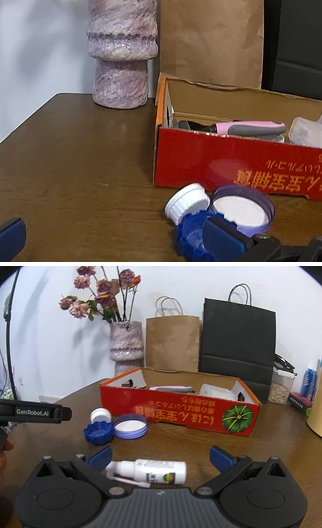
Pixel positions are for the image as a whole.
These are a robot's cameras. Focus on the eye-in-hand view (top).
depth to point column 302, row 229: 0.254m
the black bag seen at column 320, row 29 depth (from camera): 0.449m
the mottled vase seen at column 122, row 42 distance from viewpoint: 0.458m
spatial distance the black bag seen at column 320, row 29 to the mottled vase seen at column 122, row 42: 0.381m
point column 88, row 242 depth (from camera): 0.219m
